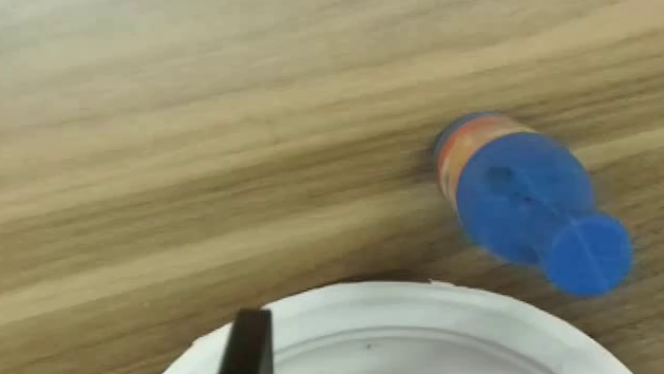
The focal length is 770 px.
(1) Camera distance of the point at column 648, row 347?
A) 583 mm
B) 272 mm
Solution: B
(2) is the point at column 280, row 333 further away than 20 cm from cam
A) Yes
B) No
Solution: A
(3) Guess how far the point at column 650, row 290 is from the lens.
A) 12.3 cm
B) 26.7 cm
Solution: B
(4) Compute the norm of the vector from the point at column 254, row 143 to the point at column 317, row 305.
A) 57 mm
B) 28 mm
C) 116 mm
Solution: A
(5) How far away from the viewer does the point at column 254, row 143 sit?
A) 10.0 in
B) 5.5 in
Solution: A
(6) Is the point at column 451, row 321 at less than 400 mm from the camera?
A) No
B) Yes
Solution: B
